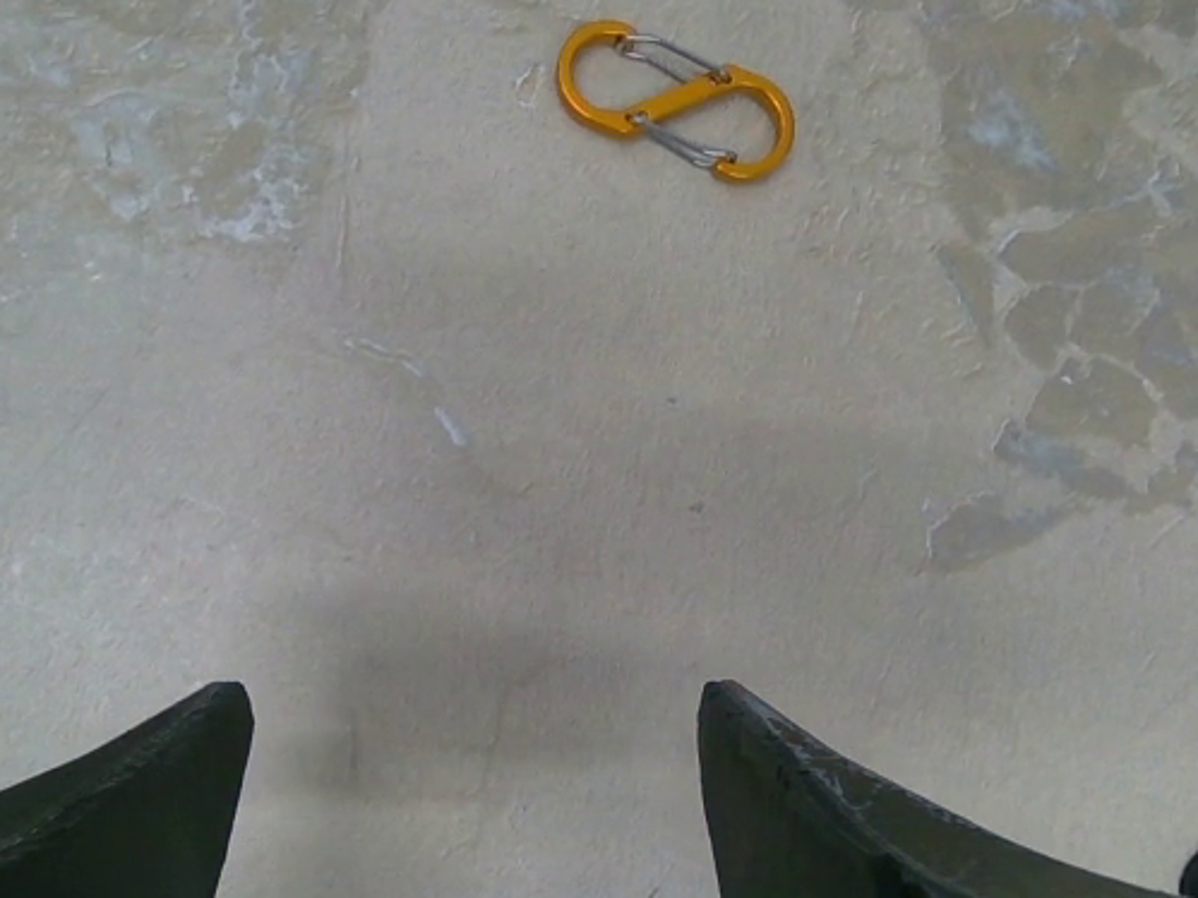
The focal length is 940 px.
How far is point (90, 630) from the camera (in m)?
0.182
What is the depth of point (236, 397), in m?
0.186
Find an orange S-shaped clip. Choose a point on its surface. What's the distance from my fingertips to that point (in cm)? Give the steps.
Where the fingertips would meet: pixel (471, 703), depth ≈ 14.8 cm
Orange S-shaped clip: pixel (647, 116), depth ≈ 19.1 cm
Ahead = object depth - fingertip depth = 19.1 - 14.8 = 4.3 cm
Right of the fingertips ≈ 3.3 cm
Down from the fingertips ≈ -11.3 cm
Straight-line distance = √(ahead² + right² + down²) = √(4.3² + 3.3² + (-11.3)²) = 12.5 cm
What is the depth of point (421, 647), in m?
0.189
